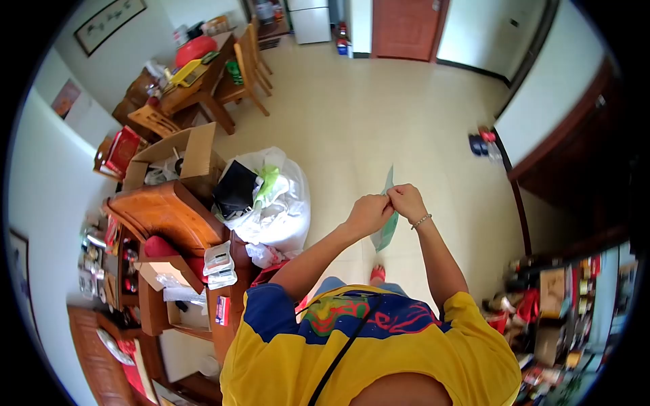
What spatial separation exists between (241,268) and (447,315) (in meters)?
1.036

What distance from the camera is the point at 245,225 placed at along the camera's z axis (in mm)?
936

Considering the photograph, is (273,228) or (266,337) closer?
(266,337)

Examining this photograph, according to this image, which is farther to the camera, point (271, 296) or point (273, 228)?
point (273, 228)

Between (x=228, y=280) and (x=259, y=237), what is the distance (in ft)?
0.846

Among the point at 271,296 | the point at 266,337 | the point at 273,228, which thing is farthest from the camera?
the point at 273,228

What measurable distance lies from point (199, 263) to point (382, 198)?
107.6 cm

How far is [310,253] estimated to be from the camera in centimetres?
40.7

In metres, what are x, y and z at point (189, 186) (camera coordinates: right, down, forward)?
(-0.601, -0.086, 0.763)

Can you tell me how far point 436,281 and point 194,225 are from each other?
0.919 metres

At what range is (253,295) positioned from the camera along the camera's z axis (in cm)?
32.5

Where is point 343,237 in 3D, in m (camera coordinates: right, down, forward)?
(0.033, 0.060, 0.405)

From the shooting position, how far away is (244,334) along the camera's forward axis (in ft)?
0.712

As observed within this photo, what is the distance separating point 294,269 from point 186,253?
3.115 feet

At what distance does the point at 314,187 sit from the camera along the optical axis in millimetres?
1923

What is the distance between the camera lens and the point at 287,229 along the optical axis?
1.052 metres

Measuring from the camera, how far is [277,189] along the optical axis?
3.348ft

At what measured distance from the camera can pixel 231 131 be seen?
187.4 cm

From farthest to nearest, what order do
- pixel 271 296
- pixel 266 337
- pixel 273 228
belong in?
pixel 273 228, pixel 271 296, pixel 266 337

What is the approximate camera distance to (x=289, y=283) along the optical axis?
15.38 inches

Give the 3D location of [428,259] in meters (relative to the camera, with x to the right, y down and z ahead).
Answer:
(0.218, 0.113, 0.397)

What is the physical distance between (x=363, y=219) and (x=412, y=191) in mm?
127
